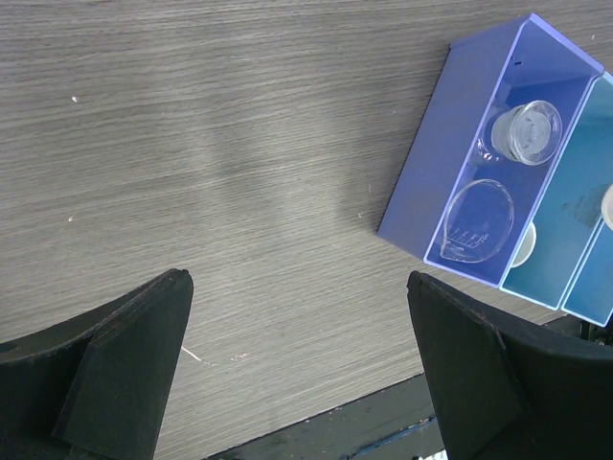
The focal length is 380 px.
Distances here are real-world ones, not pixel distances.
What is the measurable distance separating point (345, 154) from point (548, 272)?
0.20 meters

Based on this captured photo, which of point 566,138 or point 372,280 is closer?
point 566,138

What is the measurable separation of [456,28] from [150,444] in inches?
13.08

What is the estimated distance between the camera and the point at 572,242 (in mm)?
305

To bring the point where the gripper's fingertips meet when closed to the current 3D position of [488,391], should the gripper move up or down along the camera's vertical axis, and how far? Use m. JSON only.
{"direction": "down", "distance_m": 0.019}

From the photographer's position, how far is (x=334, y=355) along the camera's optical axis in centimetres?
33.0

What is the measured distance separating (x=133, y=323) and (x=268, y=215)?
18.6 cm

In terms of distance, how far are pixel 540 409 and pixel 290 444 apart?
317mm

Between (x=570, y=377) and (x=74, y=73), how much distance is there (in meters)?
0.27

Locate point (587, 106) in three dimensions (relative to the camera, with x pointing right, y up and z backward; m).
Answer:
(0.224, 0.100, -0.297)

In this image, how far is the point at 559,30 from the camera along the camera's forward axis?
32.8cm

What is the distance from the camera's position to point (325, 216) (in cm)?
29.4

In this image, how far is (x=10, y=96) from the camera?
0.21 m

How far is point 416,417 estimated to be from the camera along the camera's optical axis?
15.05 inches

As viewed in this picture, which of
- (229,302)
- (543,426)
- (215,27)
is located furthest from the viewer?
(229,302)

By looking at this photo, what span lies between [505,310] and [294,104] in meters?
0.30

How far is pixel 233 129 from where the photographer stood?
256 millimetres

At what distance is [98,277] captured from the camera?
0.25m

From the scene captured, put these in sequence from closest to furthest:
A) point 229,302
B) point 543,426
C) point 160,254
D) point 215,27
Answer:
point 543,426 < point 215,27 < point 160,254 < point 229,302

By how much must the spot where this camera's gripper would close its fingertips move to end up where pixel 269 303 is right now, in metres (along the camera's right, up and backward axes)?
(-0.026, -0.038, -0.147)

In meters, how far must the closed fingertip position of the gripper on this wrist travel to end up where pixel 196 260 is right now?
0.14

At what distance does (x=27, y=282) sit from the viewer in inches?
9.28

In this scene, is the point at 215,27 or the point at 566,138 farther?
the point at 566,138

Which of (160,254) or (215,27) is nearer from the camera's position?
(215,27)

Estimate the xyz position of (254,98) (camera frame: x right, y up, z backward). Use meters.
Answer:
(-0.036, 0.091, -0.255)

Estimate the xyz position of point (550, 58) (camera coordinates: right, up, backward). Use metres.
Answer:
(0.168, 0.120, -0.258)

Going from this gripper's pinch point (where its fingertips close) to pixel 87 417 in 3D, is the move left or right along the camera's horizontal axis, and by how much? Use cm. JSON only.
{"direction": "left", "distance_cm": 4.2}
